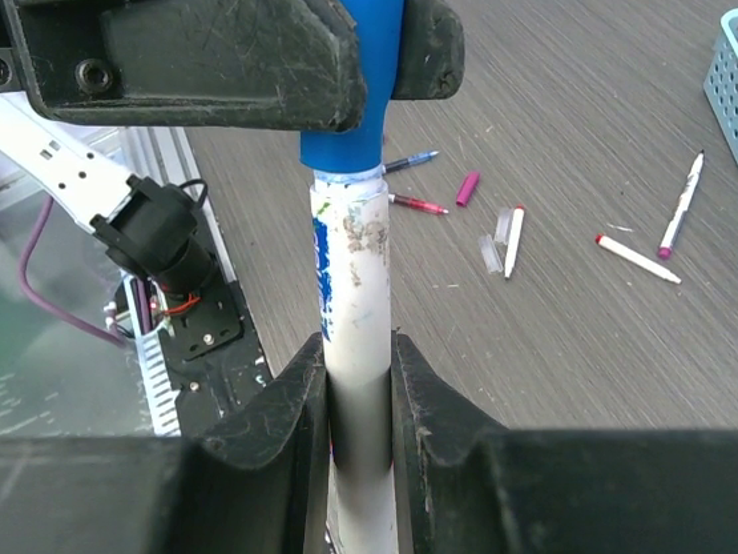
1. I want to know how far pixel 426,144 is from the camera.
24.0in.
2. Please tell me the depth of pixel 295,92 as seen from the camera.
3.1in.
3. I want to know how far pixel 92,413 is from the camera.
21.1in.
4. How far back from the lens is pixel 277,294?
22.0in.
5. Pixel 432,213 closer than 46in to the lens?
Yes.
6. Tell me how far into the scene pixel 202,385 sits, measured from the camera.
20.5in.
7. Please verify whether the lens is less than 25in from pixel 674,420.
Yes.
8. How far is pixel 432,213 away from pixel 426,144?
3.9in.
